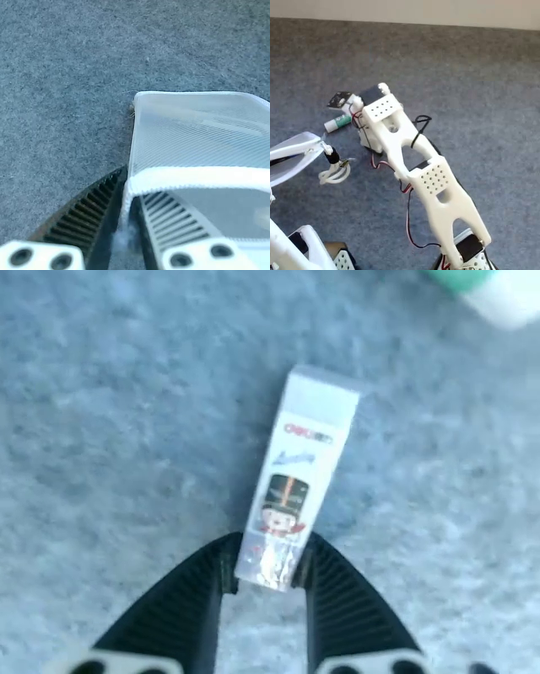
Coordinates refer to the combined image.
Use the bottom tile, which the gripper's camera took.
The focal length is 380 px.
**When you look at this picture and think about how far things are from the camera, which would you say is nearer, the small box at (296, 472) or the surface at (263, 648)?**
the small box at (296, 472)

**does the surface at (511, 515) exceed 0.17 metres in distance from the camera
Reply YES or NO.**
NO

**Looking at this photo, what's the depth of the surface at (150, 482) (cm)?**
11.3 centimetres

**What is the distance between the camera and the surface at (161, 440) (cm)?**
10.6 centimetres

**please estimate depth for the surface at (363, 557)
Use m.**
0.121 metres

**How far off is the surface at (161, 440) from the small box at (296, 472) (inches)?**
1.6 inches

